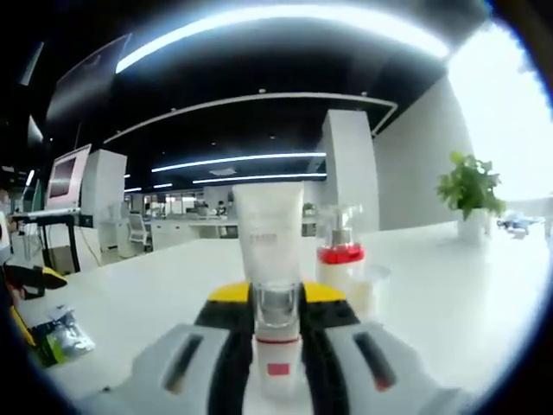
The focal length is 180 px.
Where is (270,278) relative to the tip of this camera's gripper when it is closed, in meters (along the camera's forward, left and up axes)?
(0.011, 0.016, -0.004)

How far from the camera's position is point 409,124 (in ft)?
6.857

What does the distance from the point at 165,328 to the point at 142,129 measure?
409.1 centimetres

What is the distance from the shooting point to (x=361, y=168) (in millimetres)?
2553

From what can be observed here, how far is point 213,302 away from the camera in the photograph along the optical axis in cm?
7.8

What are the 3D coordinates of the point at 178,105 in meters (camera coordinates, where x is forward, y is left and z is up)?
(2.423, 1.646, 1.683)

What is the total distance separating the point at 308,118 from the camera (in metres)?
3.130

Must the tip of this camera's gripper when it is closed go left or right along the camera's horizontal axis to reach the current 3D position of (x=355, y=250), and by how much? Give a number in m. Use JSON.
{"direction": "right", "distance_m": 0.055}

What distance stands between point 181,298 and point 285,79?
8.858ft

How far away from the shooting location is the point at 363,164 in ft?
8.378

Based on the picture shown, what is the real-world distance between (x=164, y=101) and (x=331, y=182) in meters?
3.134

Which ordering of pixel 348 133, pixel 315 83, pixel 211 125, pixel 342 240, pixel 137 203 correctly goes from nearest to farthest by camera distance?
1. pixel 342 240
2. pixel 315 83
3. pixel 348 133
4. pixel 211 125
5. pixel 137 203

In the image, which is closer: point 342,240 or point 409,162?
point 342,240

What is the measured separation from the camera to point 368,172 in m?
2.541

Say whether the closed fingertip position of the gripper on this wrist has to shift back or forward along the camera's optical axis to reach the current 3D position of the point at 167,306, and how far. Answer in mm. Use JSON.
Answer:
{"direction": "forward", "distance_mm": 112}

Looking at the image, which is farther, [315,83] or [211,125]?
[211,125]

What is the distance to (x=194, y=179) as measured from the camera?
461.1 cm

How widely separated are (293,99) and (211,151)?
2596 millimetres

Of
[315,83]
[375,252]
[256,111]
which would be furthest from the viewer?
[256,111]

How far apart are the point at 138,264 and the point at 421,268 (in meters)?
0.812

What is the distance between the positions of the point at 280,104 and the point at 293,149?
1767 mm

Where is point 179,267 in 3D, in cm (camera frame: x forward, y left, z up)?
(46.5, 28.7, -18.6)

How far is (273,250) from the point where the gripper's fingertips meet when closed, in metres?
0.028

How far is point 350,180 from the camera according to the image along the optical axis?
2.565m

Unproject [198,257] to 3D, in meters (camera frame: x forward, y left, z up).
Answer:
(0.598, 0.280, -0.189)

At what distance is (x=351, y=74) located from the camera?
1.886 meters

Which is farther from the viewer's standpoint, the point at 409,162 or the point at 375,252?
the point at 409,162
